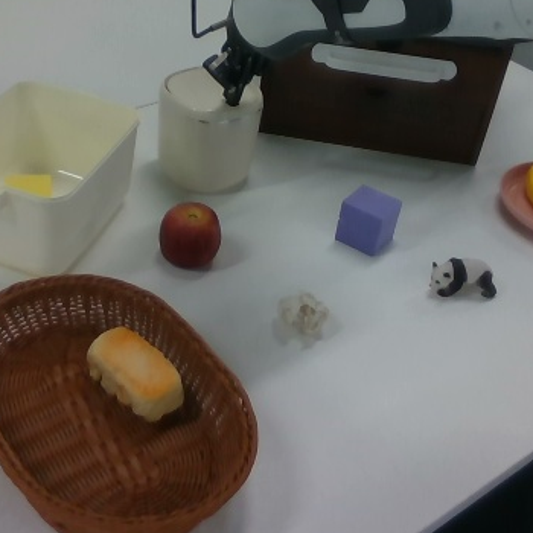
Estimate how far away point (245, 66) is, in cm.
116.3
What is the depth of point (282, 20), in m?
0.904
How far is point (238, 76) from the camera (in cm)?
119.0
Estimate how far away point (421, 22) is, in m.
0.803
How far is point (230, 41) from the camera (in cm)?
113.5
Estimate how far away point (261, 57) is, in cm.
117.3
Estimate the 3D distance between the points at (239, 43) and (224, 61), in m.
0.038
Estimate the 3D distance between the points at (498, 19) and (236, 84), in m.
0.472
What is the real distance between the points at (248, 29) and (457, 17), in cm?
22.3
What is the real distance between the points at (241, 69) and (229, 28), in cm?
6.7
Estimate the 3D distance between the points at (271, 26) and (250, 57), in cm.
24.0
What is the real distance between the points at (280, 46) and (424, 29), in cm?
16.6
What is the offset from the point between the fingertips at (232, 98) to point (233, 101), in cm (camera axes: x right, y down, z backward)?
0.2, 0.5, 1.4
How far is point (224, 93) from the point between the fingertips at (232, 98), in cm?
2.0
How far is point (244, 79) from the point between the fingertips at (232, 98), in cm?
4.4
